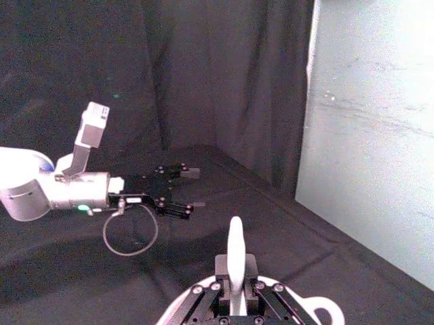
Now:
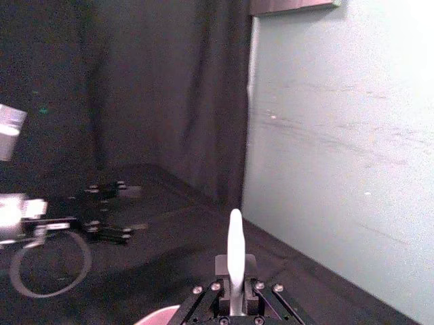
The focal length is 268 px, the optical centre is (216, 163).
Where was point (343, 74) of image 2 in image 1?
[415, 50]
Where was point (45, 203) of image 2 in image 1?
[124, 180]
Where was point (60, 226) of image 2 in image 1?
[135, 200]
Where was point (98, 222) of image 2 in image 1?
[165, 198]
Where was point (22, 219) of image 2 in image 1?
[107, 193]
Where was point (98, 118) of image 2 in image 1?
[162, 103]
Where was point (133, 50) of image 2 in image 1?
[193, 38]
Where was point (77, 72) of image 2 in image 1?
[144, 63]
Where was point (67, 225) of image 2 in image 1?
[140, 199]
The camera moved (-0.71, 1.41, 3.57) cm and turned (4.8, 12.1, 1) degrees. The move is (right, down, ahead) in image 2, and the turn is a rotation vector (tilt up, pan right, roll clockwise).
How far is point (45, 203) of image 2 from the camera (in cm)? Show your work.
In image 1: (124, 180)
Lens distortion: small
Without the rotation = (124, 180) rotated by (-4.8, -12.1, -1) degrees = (54, 208)
Parallax in x = 54 - 45 = 9 px, too small to triangulate
Depth: about 35.3 cm
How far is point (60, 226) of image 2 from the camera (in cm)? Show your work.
In image 1: (135, 200)
Lens distortion: small
Without the rotation = (135, 200) rotated by (-4.8, -12.1, -1) degrees = (67, 230)
Parallax in x = 67 - 60 = 7 px, too small to triangulate
Depth: about 34.4 cm
